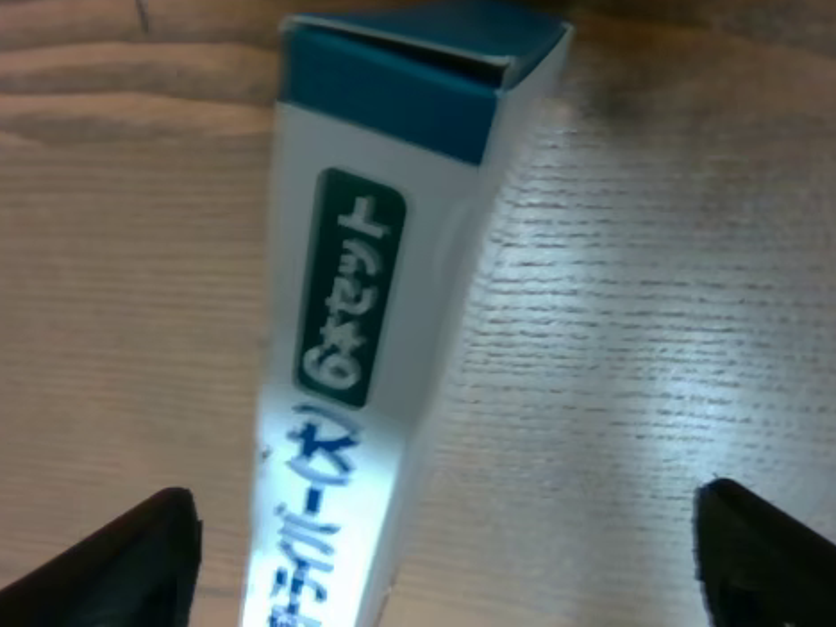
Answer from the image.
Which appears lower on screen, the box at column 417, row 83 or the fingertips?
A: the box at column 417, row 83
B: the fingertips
B
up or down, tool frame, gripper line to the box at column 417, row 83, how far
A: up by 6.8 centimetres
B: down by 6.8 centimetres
A
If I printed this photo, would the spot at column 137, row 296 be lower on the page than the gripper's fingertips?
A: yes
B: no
B
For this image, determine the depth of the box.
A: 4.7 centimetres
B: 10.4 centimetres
A
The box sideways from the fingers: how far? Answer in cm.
left by 0.3 centimetres
